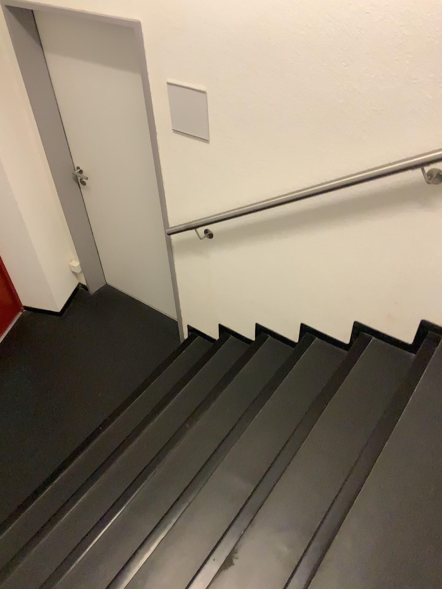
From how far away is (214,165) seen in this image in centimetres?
225

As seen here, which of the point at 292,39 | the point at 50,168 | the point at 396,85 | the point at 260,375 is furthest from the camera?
the point at 50,168

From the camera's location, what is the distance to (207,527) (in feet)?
5.93

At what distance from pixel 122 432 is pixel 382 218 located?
1.74 meters

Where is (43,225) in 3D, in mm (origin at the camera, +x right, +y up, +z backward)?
(-1167, 416, -3234)

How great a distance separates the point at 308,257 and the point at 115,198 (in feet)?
4.81

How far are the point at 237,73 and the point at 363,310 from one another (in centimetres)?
114

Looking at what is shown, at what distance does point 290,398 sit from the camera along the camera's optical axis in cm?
225

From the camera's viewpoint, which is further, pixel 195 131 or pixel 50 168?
pixel 50 168

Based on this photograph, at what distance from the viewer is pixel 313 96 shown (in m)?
1.74

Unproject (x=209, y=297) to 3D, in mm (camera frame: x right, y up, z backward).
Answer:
(-62, -50, -2877)

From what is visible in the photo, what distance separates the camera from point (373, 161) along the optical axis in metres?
1.75

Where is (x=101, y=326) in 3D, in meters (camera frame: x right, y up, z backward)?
(-0.86, -0.28, -3.55)

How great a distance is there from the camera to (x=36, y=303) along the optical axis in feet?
11.8

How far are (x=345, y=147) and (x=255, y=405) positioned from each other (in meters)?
1.22

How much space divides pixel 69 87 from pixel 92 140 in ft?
1.03

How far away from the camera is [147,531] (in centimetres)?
189

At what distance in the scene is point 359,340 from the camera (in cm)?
229

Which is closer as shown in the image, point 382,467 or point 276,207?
point 382,467

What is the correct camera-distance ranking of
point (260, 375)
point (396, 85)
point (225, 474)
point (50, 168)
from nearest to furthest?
point (396, 85) → point (225, 474) → point (260, 375) → point (50, 168)

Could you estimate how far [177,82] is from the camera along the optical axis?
6.84ft

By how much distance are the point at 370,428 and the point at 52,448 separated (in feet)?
6.10

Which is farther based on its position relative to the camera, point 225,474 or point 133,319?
point 133,319
